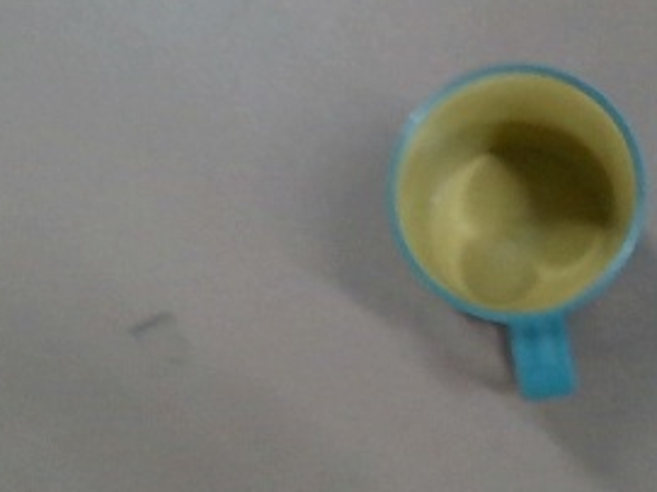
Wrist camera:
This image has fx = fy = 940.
1. Between the spot at (454, 129) and the spot at (418, 364), which is further from where the shot was taken? Tell me briefly.
The more distant is the spot at (418, 364).
2. What's the straight distance from the spot at (432, 56) over to the spot at (454, 129)? In m, please. Tell me briefly.
Best guess: 0.091 m.
3. What's the depth to the spot at (345, 367)? In m, please. Tell me briefly.
I'd say 0.398 m.
4. How far off is the spot at (539, 151) from whoever took this picture? In m, please. Tell me briefly.
Around 0.366 m.
5. Report the point-to-point distance between the spot at (539, 151) and the spot at (168, 476). In m, please. Tell me briefly.
Roughly 0.206 m in a straight line.
6. What's the z-distance of the spot at (277, 246) from the camera? In m, please. Tell me briefly.
Looks like 0.411 m.
7. How far away does the spot at (168, 476) sit from the point where this was shot? In m, please. Tell me briefly.
It's roughly 0.407 m from the lens.
8. From where this photo was taken, how far away is the spot at (432, 56)? In m, please. Tell me briefly.
Roughly 0.407 m from the viewpoint.
